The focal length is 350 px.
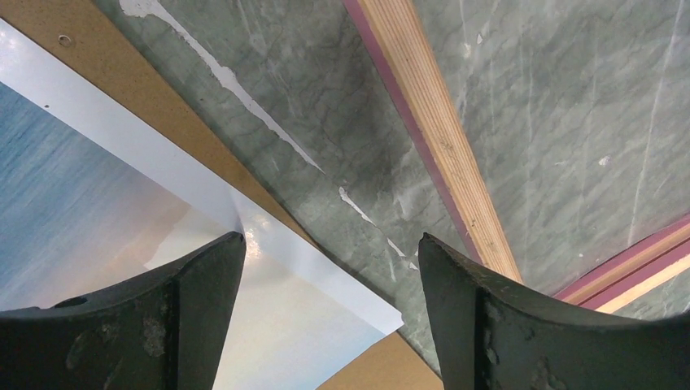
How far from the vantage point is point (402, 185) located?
166 mm

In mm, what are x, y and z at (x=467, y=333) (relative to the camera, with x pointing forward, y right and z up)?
(90, 32, -35)

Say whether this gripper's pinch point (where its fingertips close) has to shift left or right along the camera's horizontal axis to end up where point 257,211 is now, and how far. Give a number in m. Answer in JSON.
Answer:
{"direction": "left", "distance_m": 0.031}

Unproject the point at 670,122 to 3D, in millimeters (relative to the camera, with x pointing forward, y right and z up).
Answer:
(189, 177, 41)

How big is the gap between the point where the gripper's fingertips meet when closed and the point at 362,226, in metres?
0.027

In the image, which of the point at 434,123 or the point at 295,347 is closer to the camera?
the point at 434,123

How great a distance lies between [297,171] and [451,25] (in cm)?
8.4

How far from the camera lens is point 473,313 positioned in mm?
87

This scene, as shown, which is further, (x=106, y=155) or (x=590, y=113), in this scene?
(x=590, y=113)

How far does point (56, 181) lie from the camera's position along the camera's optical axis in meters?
0.124

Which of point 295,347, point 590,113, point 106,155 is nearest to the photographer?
point 106,155

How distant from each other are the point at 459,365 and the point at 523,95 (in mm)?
122

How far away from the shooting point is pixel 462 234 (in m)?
0.175

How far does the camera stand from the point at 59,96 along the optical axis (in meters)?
0.111

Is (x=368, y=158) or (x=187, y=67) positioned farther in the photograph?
(x=368, y=158)

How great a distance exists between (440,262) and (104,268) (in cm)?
13.5

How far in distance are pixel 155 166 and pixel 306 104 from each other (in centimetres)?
6.1

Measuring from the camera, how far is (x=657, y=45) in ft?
0.535

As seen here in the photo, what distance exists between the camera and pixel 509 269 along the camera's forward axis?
0.603 ft

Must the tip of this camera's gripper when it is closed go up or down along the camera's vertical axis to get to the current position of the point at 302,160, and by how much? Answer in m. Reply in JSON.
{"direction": "up", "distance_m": 0.033}

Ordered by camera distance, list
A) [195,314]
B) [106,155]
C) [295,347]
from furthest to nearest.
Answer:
1. [295,347]
2. [106,155]
3. [195,314]

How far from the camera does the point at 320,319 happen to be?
7.45 inches

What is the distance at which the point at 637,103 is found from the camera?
0.580 ft

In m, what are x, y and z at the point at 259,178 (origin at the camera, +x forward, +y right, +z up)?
(0.146, -0.035, 0.008)

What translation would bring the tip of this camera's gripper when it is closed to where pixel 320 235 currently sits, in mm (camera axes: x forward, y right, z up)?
(19, -5, -1)

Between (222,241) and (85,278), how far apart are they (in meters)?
0.068

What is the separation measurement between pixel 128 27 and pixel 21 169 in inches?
2.44
